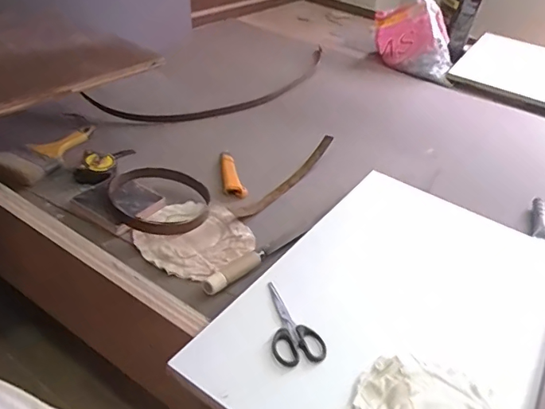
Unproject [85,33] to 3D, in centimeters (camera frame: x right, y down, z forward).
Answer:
(-38.0, -34.7, 94.9)

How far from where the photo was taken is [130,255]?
0.732 meters

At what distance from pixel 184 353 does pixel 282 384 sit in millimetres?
117

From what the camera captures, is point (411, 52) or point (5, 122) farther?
point (411, 52)

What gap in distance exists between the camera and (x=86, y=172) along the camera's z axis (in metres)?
0.853

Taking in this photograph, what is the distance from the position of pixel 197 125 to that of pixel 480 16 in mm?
1798

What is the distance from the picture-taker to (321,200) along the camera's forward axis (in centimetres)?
90.2

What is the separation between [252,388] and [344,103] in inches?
30.98

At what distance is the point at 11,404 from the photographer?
0.218m

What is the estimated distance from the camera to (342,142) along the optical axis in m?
1.060

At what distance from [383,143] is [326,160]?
5.69 inches

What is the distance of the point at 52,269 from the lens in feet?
2.716

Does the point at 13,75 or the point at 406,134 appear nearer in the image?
the point at 13,75

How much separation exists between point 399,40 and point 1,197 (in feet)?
4.334

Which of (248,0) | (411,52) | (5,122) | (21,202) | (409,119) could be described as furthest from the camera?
(248,0)

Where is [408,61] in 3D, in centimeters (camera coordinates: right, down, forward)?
(46.6, -49.0, 163.7)

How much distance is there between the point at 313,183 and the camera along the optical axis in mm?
964

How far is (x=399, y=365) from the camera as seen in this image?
21.91 inches

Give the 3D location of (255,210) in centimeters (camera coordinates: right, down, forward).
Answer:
(-3.1, 1.1, 86.9)

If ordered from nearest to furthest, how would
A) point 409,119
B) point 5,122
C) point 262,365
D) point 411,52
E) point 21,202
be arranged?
point 262,365, point 21,202, point 5,122, point 409,119, point 411,52

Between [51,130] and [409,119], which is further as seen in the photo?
[409,119]

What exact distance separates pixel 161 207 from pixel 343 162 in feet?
1.326

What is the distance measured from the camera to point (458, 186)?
102.7 cm
